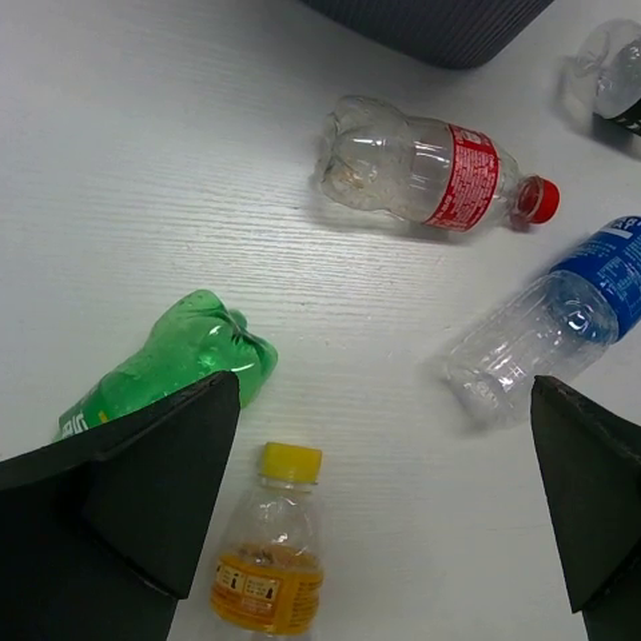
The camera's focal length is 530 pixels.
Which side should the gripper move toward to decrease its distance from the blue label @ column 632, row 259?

Right.

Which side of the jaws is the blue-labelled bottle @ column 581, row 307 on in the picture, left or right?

Right.

